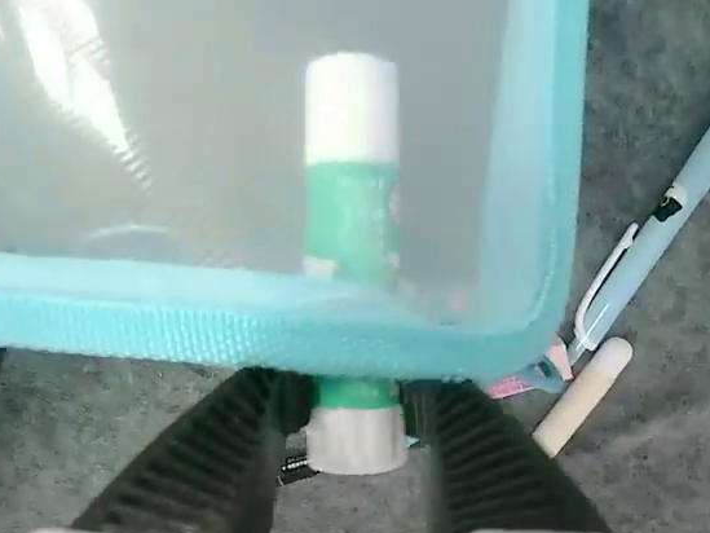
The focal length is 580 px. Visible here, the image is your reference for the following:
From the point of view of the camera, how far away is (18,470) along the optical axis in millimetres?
261

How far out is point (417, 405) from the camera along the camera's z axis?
0.110 m

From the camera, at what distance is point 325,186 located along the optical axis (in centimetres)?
11.9

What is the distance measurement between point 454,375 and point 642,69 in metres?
0.141

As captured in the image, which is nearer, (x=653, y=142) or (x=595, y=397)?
(x=653, y=142)

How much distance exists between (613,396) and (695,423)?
38 mm

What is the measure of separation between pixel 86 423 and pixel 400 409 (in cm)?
18.4

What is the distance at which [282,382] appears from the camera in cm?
11.0

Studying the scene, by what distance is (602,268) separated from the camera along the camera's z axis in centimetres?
21.7

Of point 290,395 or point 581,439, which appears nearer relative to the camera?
point 290,395

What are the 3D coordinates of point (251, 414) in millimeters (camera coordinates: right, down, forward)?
(-18, 26, 102)

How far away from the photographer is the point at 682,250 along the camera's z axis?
214 mm

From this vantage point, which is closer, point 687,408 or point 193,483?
point 193,483

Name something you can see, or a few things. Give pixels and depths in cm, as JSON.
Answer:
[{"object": "blue pen", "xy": [701, 170], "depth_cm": 20.3}, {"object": "glue stick", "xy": [352, 179], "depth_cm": 11.7}]

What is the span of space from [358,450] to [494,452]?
0.034m

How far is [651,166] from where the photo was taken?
203 millimetres

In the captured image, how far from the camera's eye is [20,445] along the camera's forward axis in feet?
0.841

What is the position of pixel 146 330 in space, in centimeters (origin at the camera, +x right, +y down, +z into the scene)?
(-4.0, 1.2, 11.4)
